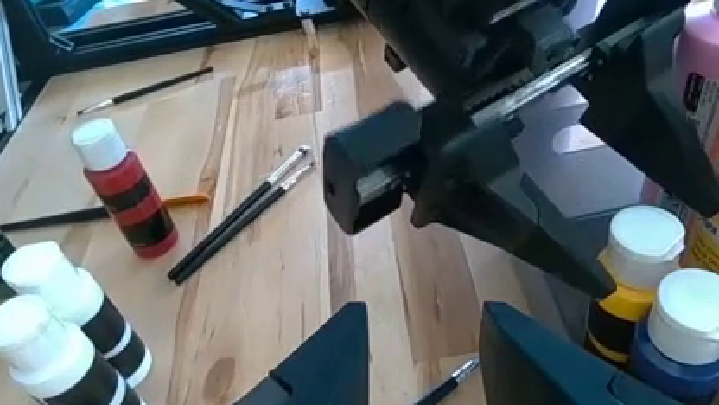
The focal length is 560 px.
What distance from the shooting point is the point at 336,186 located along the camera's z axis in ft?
0.622

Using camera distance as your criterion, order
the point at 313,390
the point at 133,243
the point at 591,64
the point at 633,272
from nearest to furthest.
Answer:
1. the point at 313,390
2. the point at 633,272
3. the point at 591,64
4. the point at 133,243

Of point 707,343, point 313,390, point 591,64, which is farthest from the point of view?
point 591,64

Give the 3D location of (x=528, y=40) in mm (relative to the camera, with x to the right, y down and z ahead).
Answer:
(63, -60, 209)

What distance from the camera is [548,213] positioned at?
19.2cm

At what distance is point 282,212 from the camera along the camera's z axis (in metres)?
0.409

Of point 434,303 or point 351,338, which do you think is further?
point 434,303

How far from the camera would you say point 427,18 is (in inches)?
8.43

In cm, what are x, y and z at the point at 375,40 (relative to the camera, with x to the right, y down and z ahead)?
(1.7, -16.6, 58.1)

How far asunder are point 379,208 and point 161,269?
0.735 feet

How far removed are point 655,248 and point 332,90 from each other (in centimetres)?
36.8

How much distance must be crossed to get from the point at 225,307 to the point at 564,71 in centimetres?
23.9

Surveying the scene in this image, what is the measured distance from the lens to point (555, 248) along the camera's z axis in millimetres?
189

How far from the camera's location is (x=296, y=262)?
14.55 inches

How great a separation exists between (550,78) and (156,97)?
446 millimetres

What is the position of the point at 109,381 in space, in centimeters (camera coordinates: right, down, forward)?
(-12.0, 8.6, 27.0)

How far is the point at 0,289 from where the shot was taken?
0.384 metres

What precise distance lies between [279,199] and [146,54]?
0.330 meters

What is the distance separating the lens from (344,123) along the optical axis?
479mm

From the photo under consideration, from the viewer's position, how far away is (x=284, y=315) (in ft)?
1.109

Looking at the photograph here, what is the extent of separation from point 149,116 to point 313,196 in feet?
0.734

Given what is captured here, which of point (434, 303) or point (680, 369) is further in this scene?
point (434, 303)

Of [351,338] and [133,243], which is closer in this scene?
[351,338]
